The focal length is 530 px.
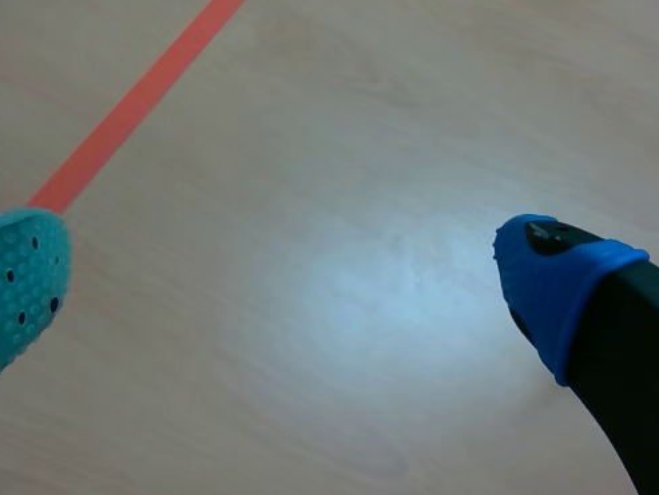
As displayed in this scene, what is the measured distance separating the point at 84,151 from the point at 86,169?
0.041ft

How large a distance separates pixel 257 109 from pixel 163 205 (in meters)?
0.095

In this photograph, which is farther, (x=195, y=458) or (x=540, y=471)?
(x=540, y=471)

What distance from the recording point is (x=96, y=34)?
0.354 m

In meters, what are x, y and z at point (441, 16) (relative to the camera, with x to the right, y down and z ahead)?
(0.094, -0.193, 0.425)

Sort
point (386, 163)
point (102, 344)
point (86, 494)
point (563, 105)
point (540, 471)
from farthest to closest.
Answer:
point (563, 105) > point (386, 163) > point (540, 471) > point (102, 344) > point (86, 494)

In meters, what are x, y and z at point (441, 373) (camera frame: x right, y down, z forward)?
(0.068, 0.076, 0.319)

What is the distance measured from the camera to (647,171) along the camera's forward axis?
41.0 centimetres

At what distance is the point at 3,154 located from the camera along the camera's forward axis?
0.312 meters

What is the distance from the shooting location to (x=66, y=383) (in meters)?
0.277

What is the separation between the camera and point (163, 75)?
0.353 meters

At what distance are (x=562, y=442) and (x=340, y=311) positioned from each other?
0.156m

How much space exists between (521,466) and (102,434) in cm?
23.4

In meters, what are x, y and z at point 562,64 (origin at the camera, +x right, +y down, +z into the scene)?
(0.198, -0.155, 0.433)

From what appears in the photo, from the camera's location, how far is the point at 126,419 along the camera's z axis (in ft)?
0.908

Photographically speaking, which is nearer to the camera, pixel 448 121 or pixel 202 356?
pixel 202 356

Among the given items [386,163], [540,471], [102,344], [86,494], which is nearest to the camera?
[86,494]

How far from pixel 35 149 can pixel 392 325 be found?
0.244m

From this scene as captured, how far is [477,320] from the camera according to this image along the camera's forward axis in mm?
336

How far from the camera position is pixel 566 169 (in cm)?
39.4

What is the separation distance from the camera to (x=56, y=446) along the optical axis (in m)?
0.266

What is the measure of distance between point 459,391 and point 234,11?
0.311 metres
